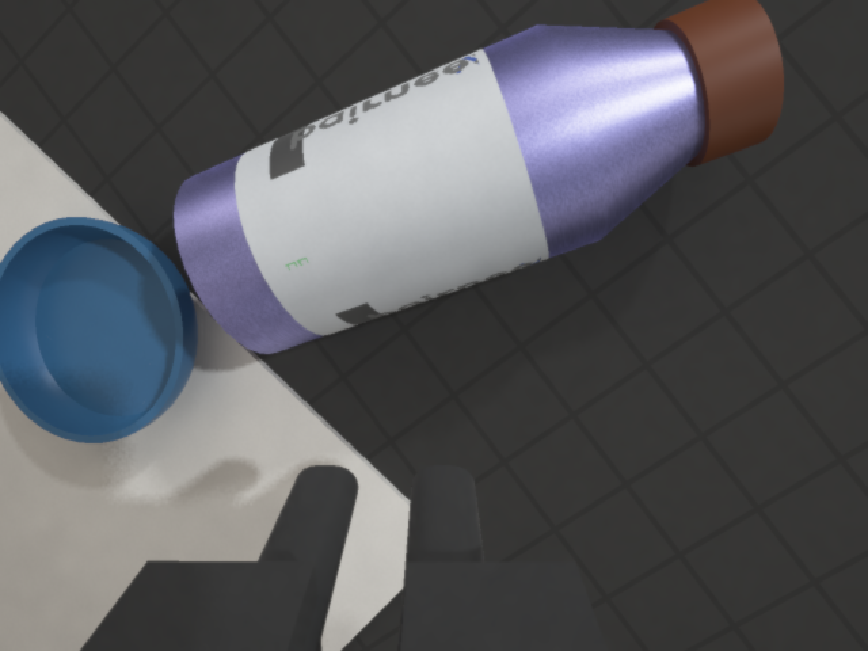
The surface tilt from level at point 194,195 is 34 deg.
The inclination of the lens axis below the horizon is 79 deg.
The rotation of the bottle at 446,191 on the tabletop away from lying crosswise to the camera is 19 deg.
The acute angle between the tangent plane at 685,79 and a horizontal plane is 24 deg.
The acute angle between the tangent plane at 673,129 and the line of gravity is 51 deg.
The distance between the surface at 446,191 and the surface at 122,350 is 4.7in.
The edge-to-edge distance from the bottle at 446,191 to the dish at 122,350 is 1.0in.
